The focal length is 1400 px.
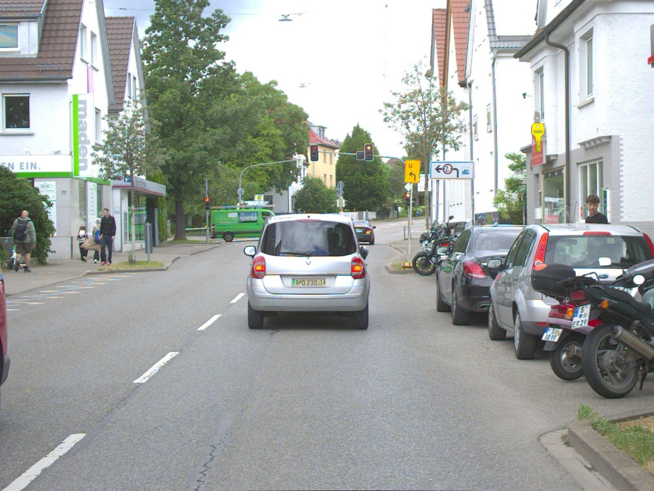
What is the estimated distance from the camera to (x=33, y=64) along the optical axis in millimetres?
52290

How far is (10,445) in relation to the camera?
9.65 meters

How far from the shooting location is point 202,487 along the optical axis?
7.95m

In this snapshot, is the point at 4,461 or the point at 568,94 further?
the point at 568,94

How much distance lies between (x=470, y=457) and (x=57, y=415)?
3793mm

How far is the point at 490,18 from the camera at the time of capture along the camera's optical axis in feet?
184

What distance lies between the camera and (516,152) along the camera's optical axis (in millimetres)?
50302

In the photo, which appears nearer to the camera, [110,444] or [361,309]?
[110,444]

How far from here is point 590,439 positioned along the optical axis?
9260 mm

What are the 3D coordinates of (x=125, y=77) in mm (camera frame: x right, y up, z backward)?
(-8834, 7316, -61448)

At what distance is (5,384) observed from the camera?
397 inches

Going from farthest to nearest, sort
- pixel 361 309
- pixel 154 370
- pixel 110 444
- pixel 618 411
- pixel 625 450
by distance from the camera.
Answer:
pixel 361 309 → pixel 154 370 → pixel 618 411 → pixel 110 444 → pixel 625 450

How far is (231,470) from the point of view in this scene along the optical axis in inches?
337

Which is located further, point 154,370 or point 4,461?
point 154,370

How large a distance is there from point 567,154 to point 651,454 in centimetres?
2987

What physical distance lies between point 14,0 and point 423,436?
154 feet

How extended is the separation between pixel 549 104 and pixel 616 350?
1155 inches

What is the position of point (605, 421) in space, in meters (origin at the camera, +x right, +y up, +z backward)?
(1.96, -1.23, -9.85)

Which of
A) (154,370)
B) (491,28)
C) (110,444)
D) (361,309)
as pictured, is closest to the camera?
(110,444)

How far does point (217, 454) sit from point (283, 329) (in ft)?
33.6

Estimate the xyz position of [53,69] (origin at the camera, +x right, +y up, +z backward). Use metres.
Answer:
(-10.13, 6.45, -51.98)

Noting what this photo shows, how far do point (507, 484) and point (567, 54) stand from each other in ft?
101

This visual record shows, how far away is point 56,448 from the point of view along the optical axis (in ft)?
30.9
